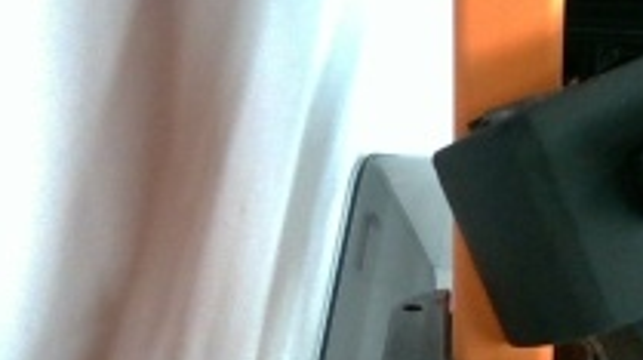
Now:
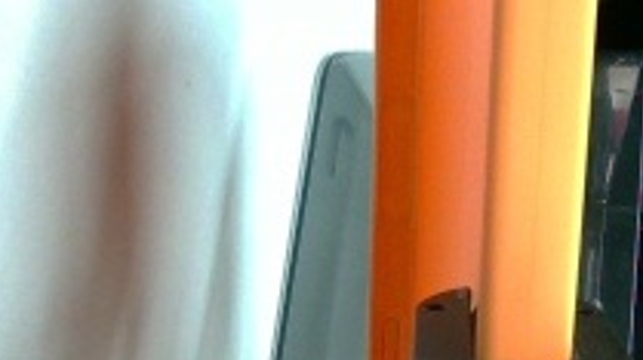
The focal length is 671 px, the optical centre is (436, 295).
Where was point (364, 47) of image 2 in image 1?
[394, 140]
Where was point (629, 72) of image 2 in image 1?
out of view
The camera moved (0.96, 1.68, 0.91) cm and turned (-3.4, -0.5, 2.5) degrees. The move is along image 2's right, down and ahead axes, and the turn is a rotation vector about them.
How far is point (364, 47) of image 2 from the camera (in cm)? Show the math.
Match in image 1: (394, 140)
Lens distortion: small
Corrected for the turn = (394, 140) rotated by (3.4, 0.5, -2.5) degrees = (392, 99)
Disparity in y = 99 - 47 = 52 px
Pixels from centre = 99 - 295 = -196 px
Depth = (focal length · move down - pixels from centre · move ahead) / disparity = (671 · 1.68 - (-196) · 0.91) / 52 = (1127.28 - (-178.36)) / 52 = 1305.64 / 52 = 25.1 cm
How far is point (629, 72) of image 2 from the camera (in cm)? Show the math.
Match in image 1: out of view, so can't triangulate
Depth by eye ≈ 18.6 cm
